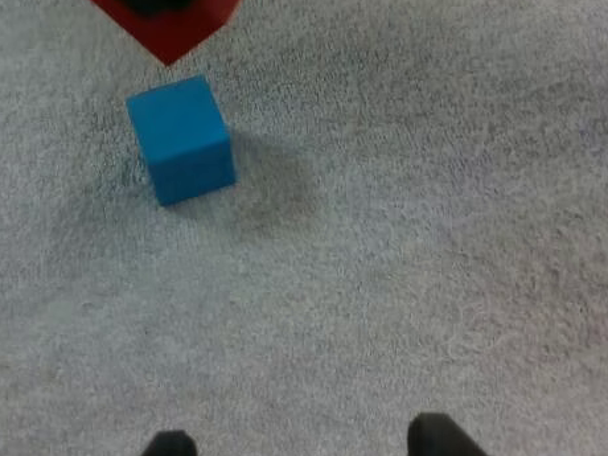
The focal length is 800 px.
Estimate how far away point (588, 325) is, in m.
0.336
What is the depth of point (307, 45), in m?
0.412
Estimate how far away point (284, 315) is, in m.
0.347
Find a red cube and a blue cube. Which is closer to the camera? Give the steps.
Red cube: at (172, 21), depth ≈ 28.6 cm
Blue cube: at (181, 138), depth ≈ 34.6 cm
Depths: 28.6 < 34.6
Closer to the camera: red cube
